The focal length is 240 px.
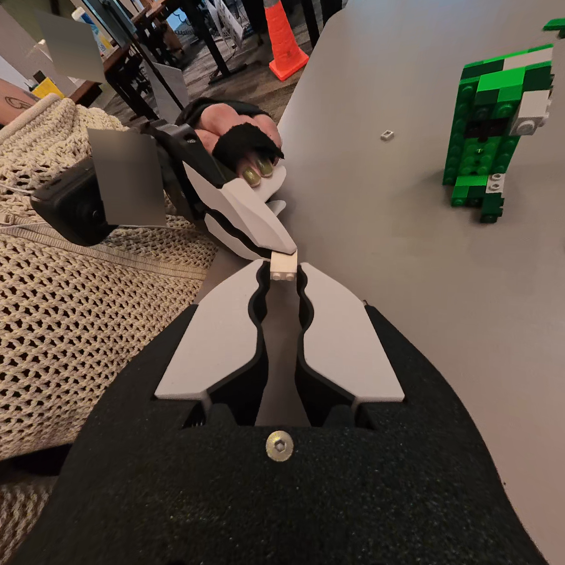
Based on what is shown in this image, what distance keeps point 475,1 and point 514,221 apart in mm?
295

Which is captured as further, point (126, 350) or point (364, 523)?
point (126, 350)

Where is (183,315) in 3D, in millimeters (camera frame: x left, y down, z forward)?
(37, 12, 88)

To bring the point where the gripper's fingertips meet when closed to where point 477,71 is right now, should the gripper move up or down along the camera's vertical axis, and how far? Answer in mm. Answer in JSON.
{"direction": "up", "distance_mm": 95}

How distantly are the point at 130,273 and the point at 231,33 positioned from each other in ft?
11.31

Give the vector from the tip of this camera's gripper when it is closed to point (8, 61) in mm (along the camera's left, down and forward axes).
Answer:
(3744, -3004, 3091)

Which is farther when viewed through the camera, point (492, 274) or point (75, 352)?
point (75, 352)

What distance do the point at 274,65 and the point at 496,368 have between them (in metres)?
2.82

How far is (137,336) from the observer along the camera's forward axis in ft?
0.72

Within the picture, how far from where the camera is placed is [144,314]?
226 mm

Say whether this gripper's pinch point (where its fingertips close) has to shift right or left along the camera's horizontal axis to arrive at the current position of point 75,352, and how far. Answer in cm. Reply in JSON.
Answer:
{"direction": "left", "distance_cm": 16.0}

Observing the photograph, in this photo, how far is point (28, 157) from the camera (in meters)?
0.18

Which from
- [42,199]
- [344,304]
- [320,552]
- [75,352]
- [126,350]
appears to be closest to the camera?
[320,552]

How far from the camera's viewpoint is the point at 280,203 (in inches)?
8.02

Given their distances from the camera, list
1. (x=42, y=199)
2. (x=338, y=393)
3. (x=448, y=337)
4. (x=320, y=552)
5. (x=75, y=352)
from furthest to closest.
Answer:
(x=75, y=352)
(x=42, y=199)
(x=448, y=337)
(x=338, y=393)
(x=320, y=552)

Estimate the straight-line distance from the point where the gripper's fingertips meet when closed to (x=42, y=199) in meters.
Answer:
0.15

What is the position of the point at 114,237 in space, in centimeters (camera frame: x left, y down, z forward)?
(15.3, -4.1, 21.6)

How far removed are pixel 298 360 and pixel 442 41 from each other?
359 mm

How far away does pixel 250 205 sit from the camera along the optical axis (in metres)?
0.14

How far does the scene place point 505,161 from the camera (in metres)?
0.14

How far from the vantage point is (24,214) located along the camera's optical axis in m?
0.17

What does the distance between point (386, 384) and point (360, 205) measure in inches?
6.23

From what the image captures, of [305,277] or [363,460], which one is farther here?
[305,277]

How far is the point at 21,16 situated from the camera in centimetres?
349.9

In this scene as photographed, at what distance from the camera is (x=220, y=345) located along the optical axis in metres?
0.08

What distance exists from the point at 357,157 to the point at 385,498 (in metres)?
0.24

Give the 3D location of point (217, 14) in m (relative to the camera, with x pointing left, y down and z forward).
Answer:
(0.651, -2.701, 2.389)
